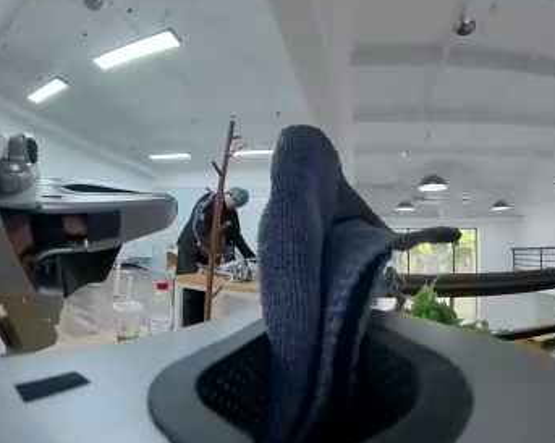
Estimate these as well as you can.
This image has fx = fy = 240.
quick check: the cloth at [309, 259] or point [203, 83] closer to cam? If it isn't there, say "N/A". the cloth at [309, 259]
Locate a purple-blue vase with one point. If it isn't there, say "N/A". N/A
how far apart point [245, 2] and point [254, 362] 327 cm
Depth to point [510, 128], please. 339 cm
